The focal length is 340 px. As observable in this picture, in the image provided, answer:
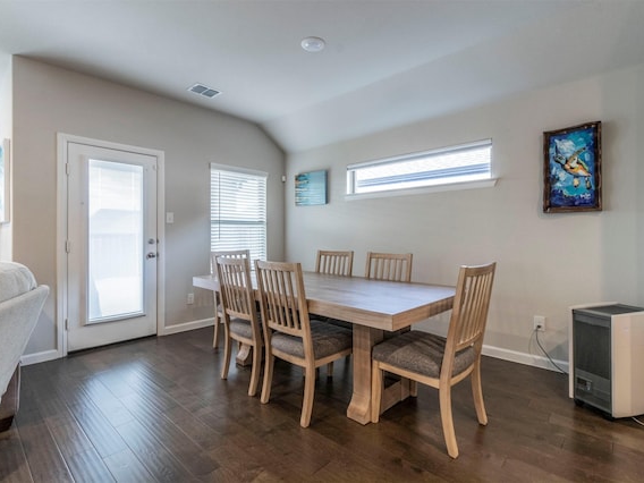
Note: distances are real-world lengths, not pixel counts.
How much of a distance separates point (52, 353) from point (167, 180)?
1.95 m

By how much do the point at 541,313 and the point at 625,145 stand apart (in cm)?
139

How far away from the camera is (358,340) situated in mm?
2050

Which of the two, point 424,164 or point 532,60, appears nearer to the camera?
point 532,60

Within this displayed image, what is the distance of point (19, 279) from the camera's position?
143 centimetres

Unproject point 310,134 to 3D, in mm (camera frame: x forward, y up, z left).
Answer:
(4407, 1395, 146)

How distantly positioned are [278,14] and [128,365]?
2.99 metres

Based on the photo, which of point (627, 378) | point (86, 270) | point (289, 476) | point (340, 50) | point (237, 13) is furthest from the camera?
point (86, 270)

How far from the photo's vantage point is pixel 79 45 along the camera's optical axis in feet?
9.18

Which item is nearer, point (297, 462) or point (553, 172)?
point (297, 462)

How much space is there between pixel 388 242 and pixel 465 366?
81.4 inches

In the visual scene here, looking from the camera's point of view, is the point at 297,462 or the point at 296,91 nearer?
the point at 297,462

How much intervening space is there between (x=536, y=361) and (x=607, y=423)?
847mm

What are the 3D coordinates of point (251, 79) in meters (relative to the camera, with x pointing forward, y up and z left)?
(3.35, 1.58, 0.69)

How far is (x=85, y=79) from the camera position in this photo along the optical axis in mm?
3333

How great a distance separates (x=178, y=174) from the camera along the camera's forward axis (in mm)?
3960

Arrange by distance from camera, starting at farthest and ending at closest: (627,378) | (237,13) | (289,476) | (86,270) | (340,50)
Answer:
(86,270) → (340,50) → (237,13) → (627,378) → (289,476)

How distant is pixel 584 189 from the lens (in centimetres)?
247

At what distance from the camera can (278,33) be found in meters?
2.55

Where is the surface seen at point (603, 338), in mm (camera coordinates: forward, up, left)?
(1952, -584, -1700)

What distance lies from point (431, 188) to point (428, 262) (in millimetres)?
749

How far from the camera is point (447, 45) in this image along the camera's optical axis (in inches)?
103

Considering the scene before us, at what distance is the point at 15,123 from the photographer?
2.97 m
